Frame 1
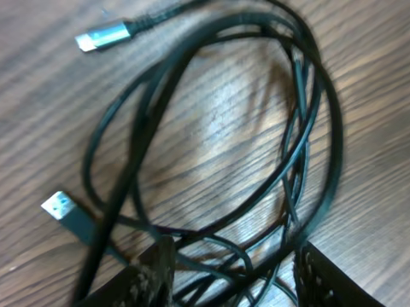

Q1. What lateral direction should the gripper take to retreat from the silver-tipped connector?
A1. Right.

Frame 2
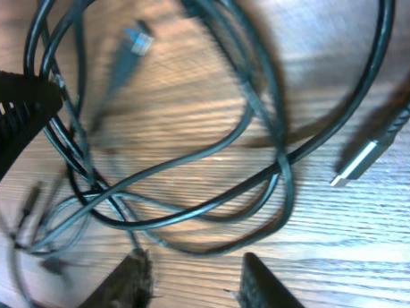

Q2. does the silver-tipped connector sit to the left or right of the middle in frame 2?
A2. Right.

